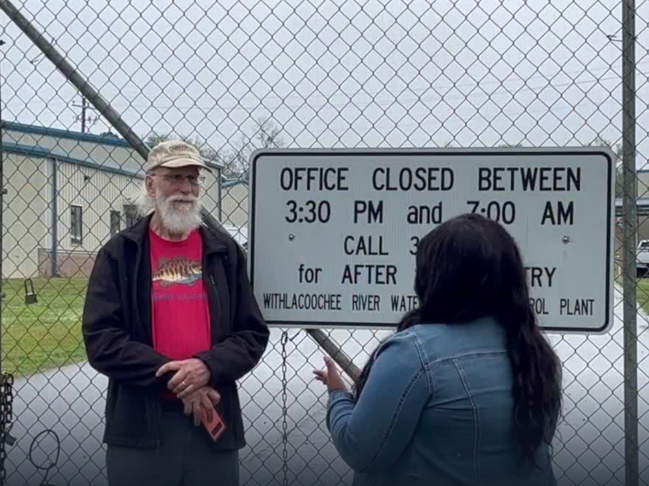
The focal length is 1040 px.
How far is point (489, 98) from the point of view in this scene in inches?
158

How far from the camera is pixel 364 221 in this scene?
3951 millimetres

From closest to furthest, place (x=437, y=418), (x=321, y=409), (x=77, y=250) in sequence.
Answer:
(x=437, y=418) < (x=77, y=250) < (x=321, y=409)

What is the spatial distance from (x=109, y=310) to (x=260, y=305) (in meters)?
0.66

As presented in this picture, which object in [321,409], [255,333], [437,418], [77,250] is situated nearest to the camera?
[437,418]

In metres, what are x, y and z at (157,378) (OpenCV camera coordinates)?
(-0.58, 0.47, 3.54)

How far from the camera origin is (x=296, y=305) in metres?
4.00

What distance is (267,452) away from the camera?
745cm

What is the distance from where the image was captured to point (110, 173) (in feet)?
19.2

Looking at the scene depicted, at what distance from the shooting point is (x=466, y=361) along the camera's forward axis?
2714mm

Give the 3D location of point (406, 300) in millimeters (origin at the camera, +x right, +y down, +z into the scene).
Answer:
(311, 219, 3944)

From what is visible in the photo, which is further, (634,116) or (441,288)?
(634,116)

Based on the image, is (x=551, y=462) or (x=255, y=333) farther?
(x=255, y=333)

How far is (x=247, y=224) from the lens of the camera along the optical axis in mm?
4121

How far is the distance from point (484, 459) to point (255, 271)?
1.54 m

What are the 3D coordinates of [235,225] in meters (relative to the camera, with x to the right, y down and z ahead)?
(-0.46, -0.09, 5.29)

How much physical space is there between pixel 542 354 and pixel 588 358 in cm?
725

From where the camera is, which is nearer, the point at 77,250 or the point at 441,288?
the point at 441,288

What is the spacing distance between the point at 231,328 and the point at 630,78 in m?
1.74

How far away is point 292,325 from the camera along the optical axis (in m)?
3.98

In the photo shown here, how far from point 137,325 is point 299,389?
565 cm

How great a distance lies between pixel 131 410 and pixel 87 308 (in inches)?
15.6

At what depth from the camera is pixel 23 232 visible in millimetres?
20715
